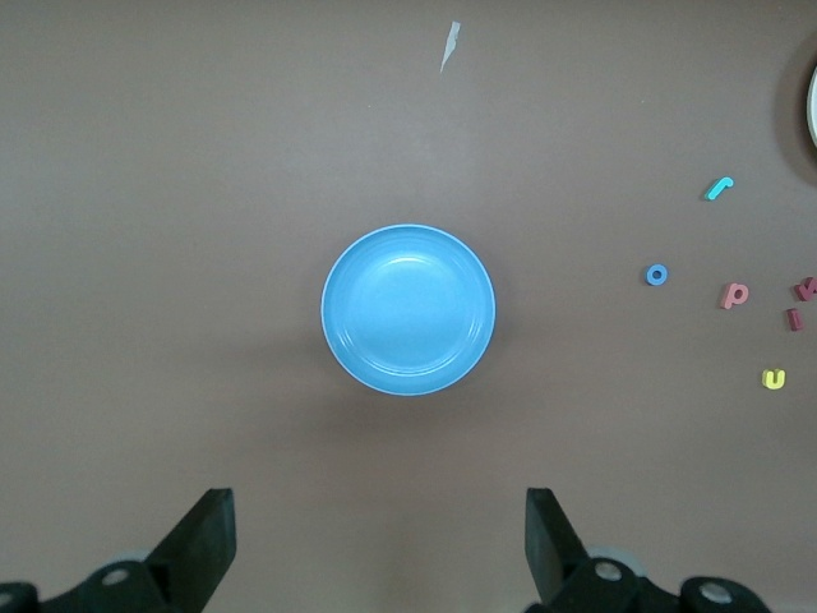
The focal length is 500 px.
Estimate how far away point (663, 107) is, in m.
0.561
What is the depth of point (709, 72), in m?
0.556
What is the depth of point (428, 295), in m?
0.578
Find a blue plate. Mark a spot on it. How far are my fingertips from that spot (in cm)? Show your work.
Where the fingertips would meet: pixel (381, 499), depth ≈ 16.4 cm
Blue plate: pixel (406, 305), depth ≈ 57.9 cm
Forward = object depth - fingertip depth = 57.9 - 16.4 = 41.5 cm
Right of the fingertips ≈ 0.3 cm
Down from the fingertips ≈ -6.9 cm
Distance = √(forward² + right² + down²) = √(41.5² + 0.3² + (-6.9)²) = 42.1 cm
